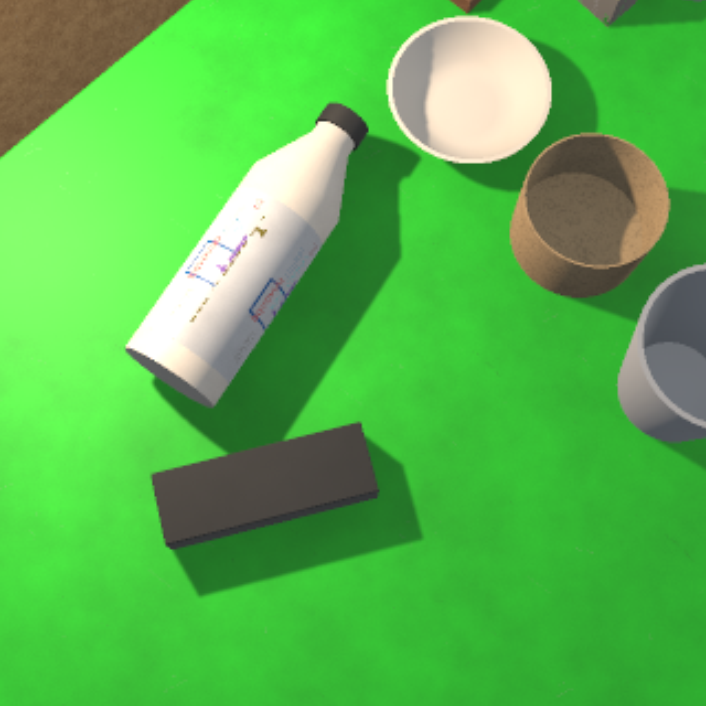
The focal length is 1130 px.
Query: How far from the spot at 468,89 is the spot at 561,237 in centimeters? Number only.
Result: 11
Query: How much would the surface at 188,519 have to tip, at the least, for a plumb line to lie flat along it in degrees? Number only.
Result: 90
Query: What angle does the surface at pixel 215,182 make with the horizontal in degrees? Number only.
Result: 0
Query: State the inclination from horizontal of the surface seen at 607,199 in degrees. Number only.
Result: 1
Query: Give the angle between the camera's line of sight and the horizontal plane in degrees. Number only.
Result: 75
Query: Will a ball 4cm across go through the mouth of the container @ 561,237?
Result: Yes.
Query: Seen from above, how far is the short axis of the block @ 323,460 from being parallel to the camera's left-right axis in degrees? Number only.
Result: 72
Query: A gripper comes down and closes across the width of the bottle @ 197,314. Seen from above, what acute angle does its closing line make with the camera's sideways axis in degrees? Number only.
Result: 29
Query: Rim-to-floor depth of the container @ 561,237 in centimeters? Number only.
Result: 5
